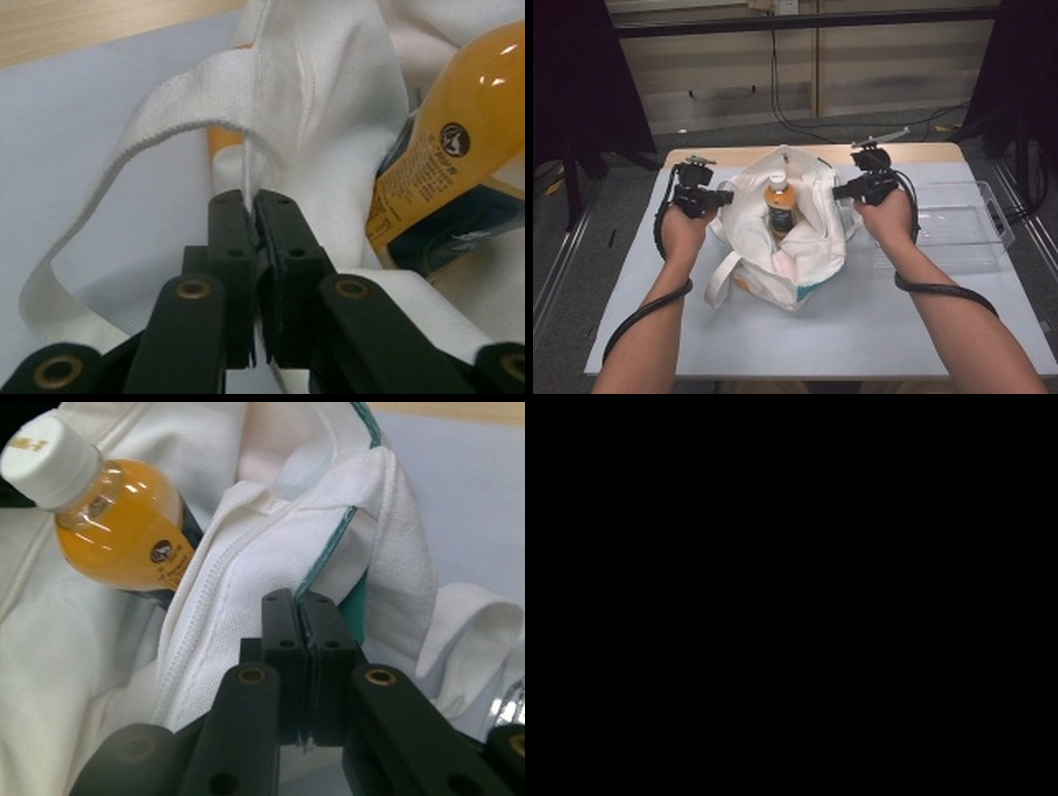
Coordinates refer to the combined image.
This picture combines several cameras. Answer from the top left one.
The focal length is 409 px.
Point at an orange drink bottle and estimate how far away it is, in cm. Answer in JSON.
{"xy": [505, 133], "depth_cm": 11.2}
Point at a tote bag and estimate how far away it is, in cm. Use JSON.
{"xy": [336, 94], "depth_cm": 16.5}
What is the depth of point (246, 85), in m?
0.104
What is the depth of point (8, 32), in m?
0.302
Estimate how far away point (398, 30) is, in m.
0.207
